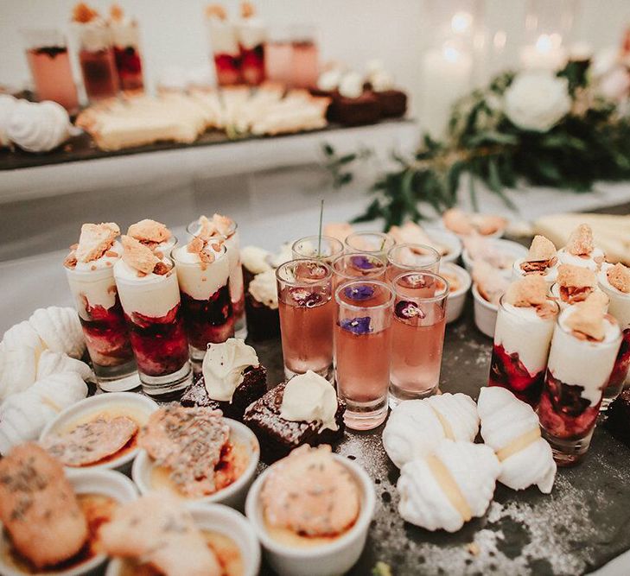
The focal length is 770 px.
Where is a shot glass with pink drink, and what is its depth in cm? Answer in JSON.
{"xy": [364, 351], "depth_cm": 50.3}
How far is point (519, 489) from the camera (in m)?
0.478
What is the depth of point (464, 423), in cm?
48.9
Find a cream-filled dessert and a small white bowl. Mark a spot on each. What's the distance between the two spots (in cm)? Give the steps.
Cream-filled dessert: at (578, 376), depth ~ 45.8 cm
Small white bowl: at (223, 494), depth ~ 43.9 cm
Offset across the image ~ 21.8 cm
Depth offset = 45.8 - 43.9 = 1.9 cm
Distance = sqrt(offset across the image**2 + depth offset**2) = sqrt(21.8**2 + 1.9**2) = 21.9 cm
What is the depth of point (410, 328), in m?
0.516
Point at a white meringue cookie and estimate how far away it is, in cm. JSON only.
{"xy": [516, 440], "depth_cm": 47.6}
